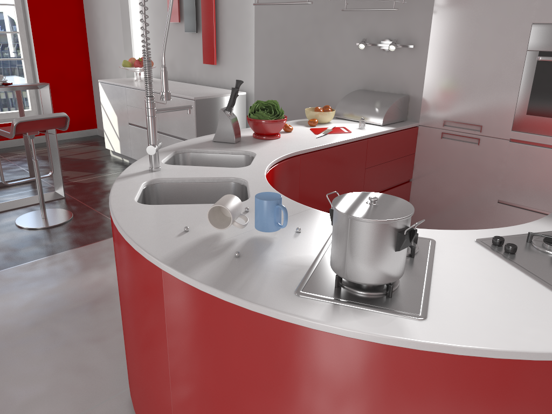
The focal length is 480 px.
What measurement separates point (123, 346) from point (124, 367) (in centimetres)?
16

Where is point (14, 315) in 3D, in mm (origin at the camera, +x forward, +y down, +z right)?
(2550, 579, -1393)

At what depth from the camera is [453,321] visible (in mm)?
1030

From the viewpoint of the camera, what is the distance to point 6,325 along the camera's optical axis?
2464 millimetres

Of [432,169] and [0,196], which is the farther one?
[0,196]

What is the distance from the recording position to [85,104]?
21.4ft

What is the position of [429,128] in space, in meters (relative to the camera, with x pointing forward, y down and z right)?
(3.20, -0.53, 1.03)

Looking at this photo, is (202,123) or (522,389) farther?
(202,123)

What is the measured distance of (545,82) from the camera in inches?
105

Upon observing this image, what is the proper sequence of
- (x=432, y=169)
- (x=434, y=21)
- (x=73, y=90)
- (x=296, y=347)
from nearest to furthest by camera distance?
(x=296, y=347)
(x=434, y=21)
(x=432, y=169)
(x=73, y=90)

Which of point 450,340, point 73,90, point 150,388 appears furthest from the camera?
point 73,90

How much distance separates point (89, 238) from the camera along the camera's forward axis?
11.4 ft

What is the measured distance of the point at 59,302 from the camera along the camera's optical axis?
268 centimetres

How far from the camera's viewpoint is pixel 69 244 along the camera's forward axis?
11.1ft

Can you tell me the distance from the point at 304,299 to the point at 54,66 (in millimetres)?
6135

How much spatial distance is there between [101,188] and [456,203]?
318cm

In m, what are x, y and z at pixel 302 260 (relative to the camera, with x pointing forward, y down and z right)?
(1.29, 0.14, 0.07)

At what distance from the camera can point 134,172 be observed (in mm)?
2025

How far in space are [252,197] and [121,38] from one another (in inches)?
187

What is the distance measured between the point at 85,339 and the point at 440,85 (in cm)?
257

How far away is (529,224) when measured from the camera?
156cm

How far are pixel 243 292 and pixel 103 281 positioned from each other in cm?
205

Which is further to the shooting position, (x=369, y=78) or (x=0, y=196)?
(x=0, y=196)
